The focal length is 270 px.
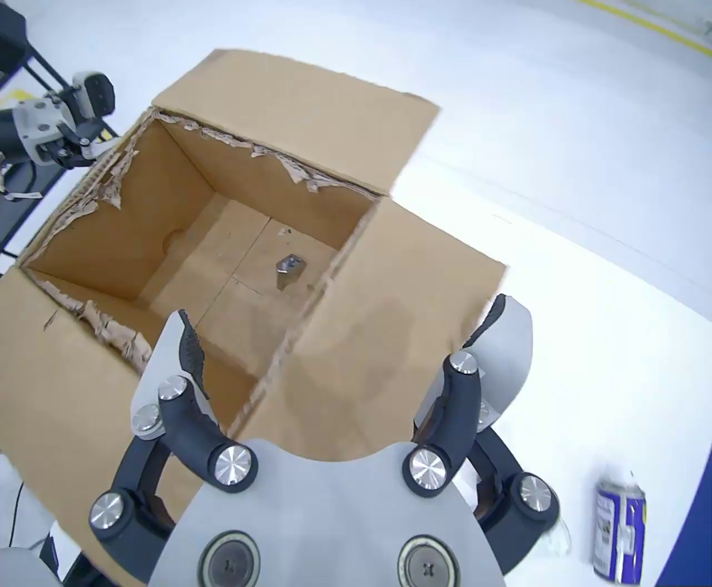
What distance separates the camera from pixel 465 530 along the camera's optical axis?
1.90 inches

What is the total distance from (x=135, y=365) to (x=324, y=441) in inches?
6.53

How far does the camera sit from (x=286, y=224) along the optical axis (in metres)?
0.413

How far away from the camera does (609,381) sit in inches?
11.82

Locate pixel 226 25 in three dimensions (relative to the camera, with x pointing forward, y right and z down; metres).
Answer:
(1.722, -0.799, -1.780)

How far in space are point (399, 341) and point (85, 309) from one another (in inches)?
11.47

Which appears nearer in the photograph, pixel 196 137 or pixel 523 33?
pixel 196 137

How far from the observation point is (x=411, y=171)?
415 mm

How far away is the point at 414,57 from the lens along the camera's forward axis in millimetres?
1426

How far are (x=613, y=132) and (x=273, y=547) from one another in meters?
1.904

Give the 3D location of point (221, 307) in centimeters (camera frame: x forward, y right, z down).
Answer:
(38.1, -17.5, 3.4)

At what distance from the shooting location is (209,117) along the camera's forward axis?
0.275 m

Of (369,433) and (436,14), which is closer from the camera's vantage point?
(369,433)

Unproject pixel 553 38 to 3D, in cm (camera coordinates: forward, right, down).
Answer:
(139.8, 126.2, -146.6)

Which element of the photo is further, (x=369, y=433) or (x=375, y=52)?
(x=375, y=52)

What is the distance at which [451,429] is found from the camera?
6.7 cm

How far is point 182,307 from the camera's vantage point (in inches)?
15.17

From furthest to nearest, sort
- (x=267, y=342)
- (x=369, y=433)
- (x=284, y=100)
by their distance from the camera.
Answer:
(x=267, y=342) → (x=284, y=100) → (x=369, y=433)

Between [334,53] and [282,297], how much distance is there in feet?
5.783

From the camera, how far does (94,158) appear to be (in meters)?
0.286

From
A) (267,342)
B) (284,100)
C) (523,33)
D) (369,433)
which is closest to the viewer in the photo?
(369,433)

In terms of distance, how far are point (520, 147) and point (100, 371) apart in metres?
1.566

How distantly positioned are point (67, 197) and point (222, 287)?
196 millimetres
